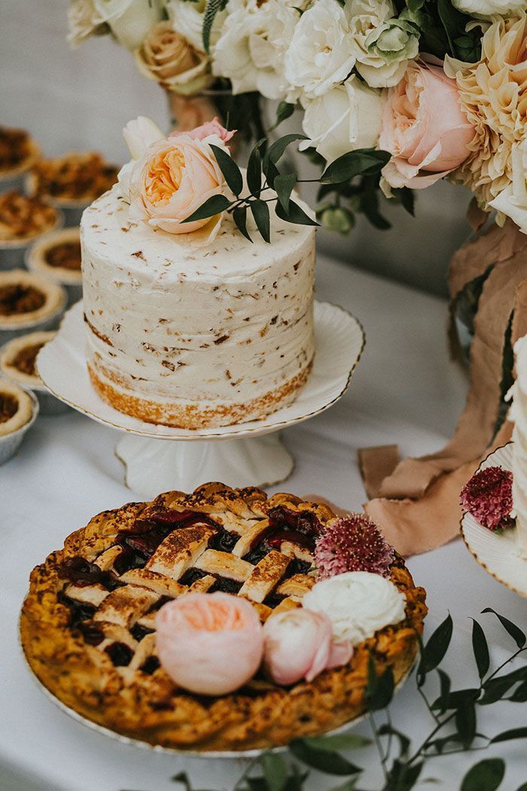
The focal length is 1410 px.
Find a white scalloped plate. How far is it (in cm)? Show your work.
Position in the image: (305, 406)
Endpoints: (44, 382), (352, 373)
Size in the image = sqrt((352 - 44)^2 + (382 - 373)^2) = 308 px
Physical size: about 23.2 cm
Depth = focal length * physical size / size in the image = 1410 * 23.2 / 308 = 106.2 cm
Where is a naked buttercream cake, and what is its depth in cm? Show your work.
Position in the image: (194, 317)
Endpoints: (83, 282), (313, 355)
Size in the image = sqrt((313 - 83)^2 + (355 - 282)^2) = 241 px
Physical size: about 16.7 cm
Depth = focal length * physical size / size in the image = 1410 * 16.7 / 241 = 97.7 cm
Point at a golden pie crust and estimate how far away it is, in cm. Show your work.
Position in the image: (175, 575)
Endpoints: (24, 613), (415, 638)
Size in the image = sqrt((415 - 24)^2 + (638 - 613)^2) = 392 px
Physical size: about 23.6 cm
Depth = focal length * physical size / size in the image = 1410 * 23.6 / 392 = 84.9 cm
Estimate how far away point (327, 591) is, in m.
0.848
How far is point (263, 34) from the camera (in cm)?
105.8
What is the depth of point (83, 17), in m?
1.183
